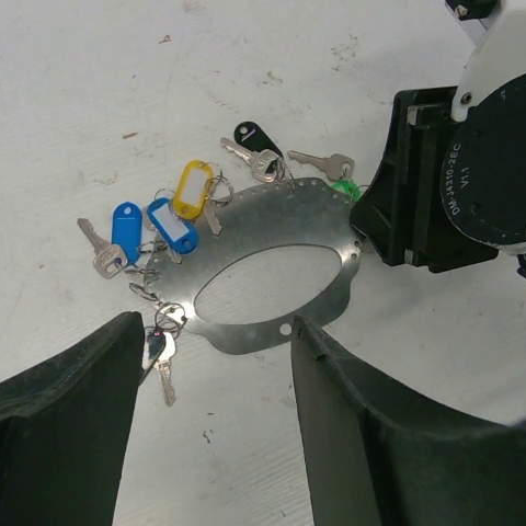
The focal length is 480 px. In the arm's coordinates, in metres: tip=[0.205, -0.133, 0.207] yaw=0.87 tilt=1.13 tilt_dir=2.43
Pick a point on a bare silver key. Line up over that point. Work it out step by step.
Bare silver key: at (110, 262)
Spot straight below the gripper: (221, 358)
Gap right in the image: about -0.085 m
Gap up in the image: about 0.070 m
Image right, in the arm's axes = (cos(yaw), sin(yaw)) = (cos(0.87), sin(0.87)) = (0.645, 0.764)
Image up, in the arm's axes = (-sin(yaw), cos(yaw)) = (-0.764, 0.645)
Move = gap right * image right + gap up * image up = -0.085 * (0.645, 0.764) + 0.070 * (-0.764, 0.645) = (-0.108, -0.020) m
Goal = tip + move = (0.205, -0.133) + (-0.108, -0.020) = (0.097, -0.153) m
Distance to move = sqrt((-0.108)^2 + (-0.020)^2) = 0.110 m
Lined up already (within 0.02 m)? 0.110 >= 0.02, so no
